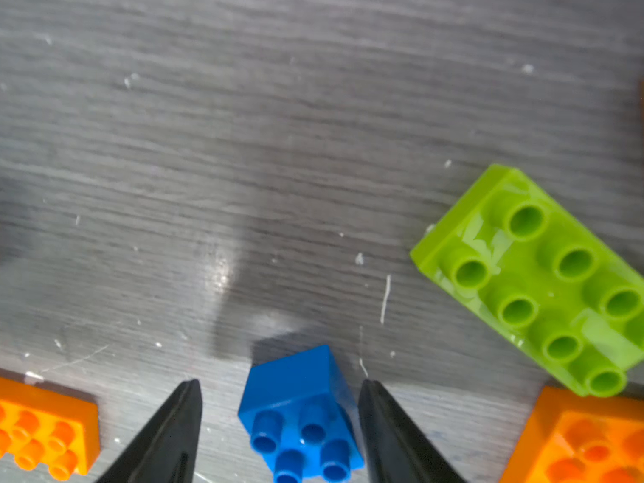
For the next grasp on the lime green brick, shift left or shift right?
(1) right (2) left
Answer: 1
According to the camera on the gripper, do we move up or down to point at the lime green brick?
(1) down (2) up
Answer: 2
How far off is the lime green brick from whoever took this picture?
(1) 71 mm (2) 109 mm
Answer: 1
